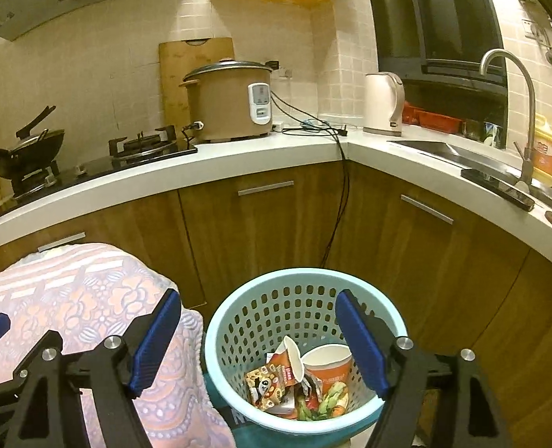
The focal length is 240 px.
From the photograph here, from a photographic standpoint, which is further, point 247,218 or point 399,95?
point 399,95

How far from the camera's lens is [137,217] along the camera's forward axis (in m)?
0.457

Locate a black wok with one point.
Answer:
[30,144]

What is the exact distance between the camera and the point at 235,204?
0.558 m

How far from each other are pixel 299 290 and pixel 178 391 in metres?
0.274

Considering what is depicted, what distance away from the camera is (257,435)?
0.327m

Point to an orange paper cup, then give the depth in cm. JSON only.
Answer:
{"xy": [326, 365], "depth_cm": 37.3}

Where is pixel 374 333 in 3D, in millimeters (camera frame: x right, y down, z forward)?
(38, 41, 80)

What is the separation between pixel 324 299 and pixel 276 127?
0.638 meters

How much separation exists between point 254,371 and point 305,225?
1.364ft

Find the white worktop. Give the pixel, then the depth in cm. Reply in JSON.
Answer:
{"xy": [221, 161], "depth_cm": 48.8}

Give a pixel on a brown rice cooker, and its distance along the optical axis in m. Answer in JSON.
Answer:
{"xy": [231, 101], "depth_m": 0.597}

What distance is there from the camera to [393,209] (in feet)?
1.781

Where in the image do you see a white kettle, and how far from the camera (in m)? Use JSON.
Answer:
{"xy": [383, 102], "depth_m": 0.738}

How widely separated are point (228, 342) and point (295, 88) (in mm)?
1148

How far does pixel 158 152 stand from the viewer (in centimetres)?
58.5

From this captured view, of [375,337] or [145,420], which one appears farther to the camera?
[145,420]

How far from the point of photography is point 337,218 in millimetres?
712

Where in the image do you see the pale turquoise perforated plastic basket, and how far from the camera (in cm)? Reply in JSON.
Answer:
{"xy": [302, 315], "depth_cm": 43.4}

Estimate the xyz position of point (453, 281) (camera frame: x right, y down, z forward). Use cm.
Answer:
(38.1, 11.8, 40.7)

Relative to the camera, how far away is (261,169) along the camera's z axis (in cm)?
53.5

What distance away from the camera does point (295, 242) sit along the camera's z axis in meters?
0.691

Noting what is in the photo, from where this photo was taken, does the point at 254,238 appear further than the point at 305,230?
No
